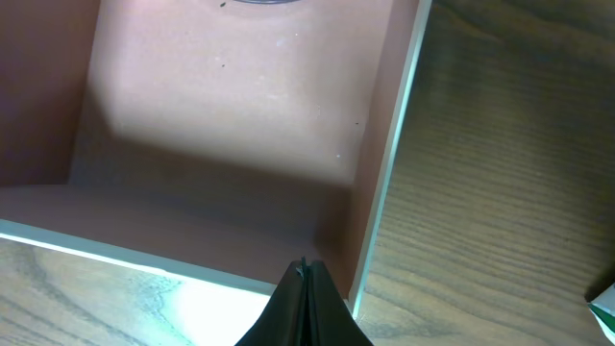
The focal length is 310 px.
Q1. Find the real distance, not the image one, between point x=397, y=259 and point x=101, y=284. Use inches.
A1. 7.7 inches

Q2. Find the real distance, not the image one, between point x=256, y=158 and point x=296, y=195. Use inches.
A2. 1.4 inches

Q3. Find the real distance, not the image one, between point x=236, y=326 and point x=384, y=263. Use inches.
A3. 4.1 inches

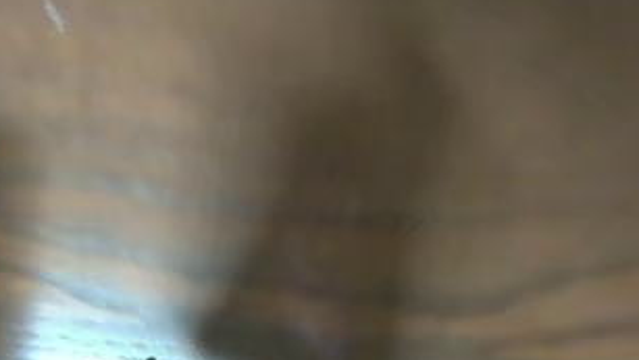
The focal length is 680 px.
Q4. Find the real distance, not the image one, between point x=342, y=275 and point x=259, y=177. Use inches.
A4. 2.0 inches

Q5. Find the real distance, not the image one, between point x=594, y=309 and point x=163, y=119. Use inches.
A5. 7.2 inches

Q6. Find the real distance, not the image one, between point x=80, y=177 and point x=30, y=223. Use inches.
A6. 1.1 inches

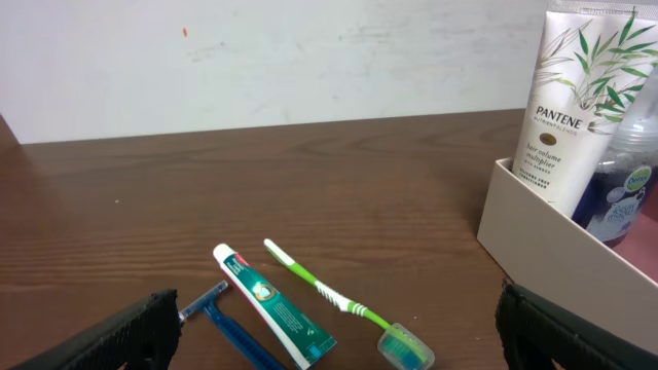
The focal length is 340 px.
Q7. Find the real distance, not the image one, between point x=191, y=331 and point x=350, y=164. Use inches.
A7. 11.5 inches

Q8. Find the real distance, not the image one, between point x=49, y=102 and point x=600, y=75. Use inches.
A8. 29.6 inches

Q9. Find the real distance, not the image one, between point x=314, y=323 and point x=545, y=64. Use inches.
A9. 9.9 inches

